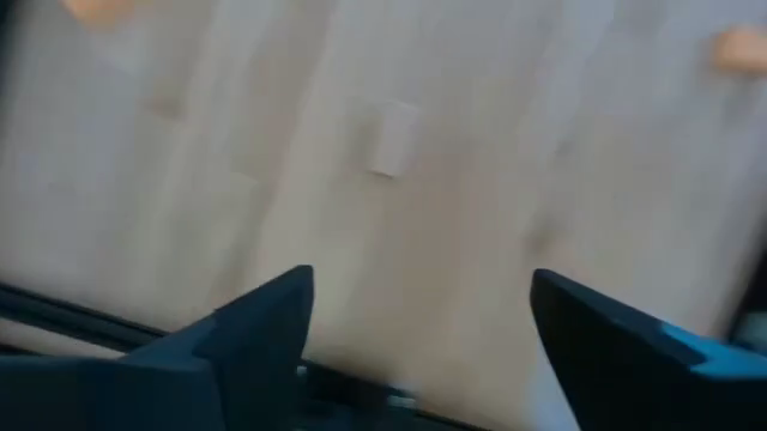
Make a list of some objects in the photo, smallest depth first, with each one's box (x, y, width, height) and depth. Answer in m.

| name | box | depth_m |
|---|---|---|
| small white block | [368, 101, 51, 76] | 0.356 |
| orange object | [713, 26, 54, 49] | 0.358 |

